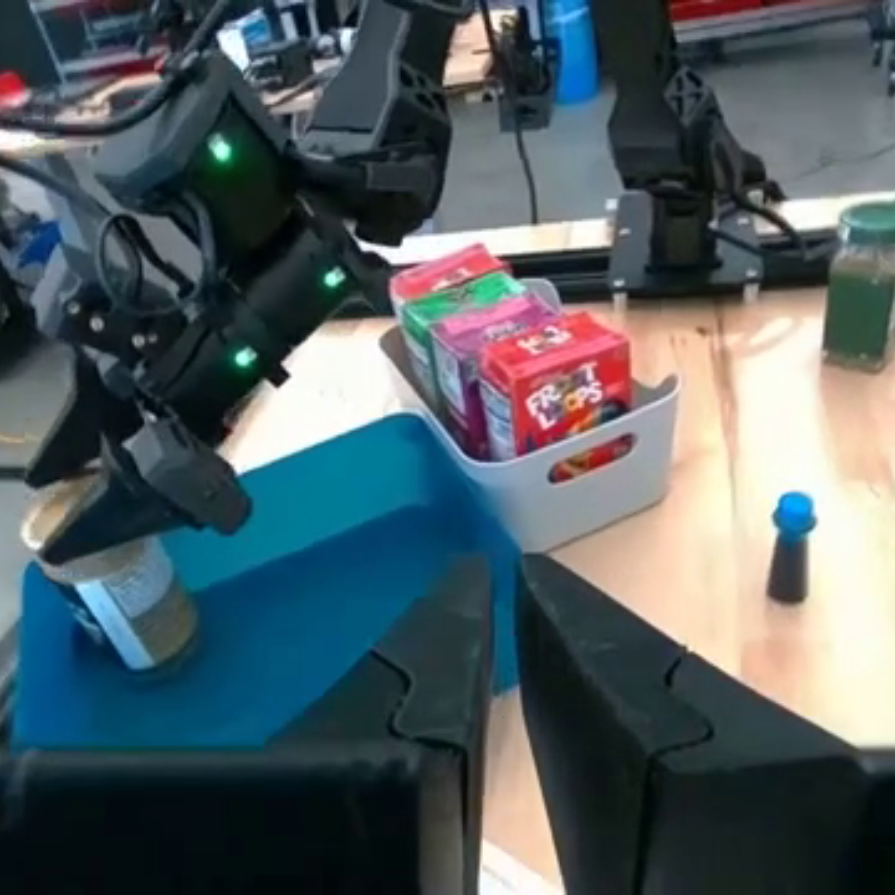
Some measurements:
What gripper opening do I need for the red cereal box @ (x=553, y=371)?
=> Around 0.081 metres across.
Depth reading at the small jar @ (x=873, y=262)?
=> That's 0.519 metres.
